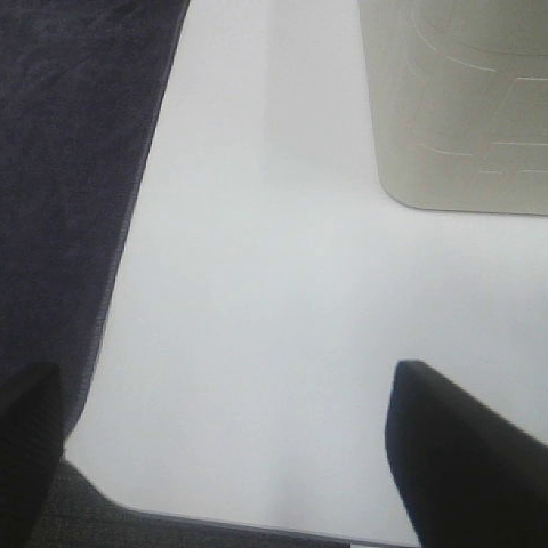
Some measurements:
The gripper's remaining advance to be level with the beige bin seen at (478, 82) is 22.0 centimeters.
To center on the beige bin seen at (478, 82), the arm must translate right.
